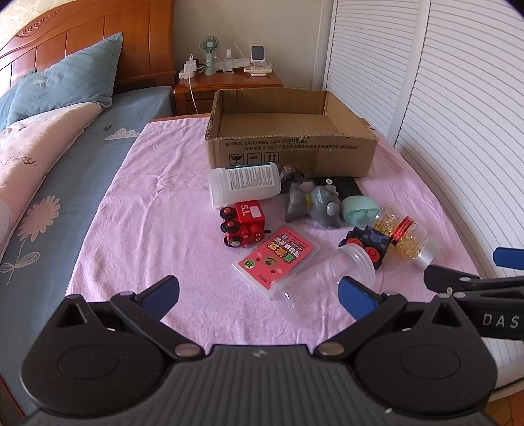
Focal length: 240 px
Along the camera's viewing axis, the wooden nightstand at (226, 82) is 930 millimeters out.
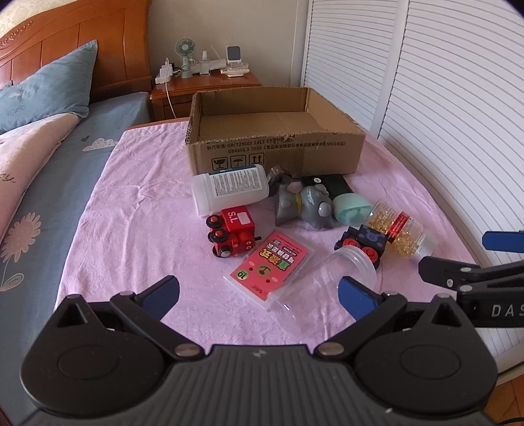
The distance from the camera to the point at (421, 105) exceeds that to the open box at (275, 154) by 180 millimeters.
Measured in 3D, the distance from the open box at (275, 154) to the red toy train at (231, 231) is 125 millimeters.
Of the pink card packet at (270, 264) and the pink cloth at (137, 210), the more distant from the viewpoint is the pink cloth.
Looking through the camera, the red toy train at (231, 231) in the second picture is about 252 millimeters away.
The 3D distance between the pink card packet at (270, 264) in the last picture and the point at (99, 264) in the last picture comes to 204 millimeters.
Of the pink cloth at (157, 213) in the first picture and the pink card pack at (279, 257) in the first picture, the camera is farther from the pink cloth.
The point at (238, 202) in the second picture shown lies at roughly 270 millimeters from the camera.
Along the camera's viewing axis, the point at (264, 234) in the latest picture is 285 millimeters out.
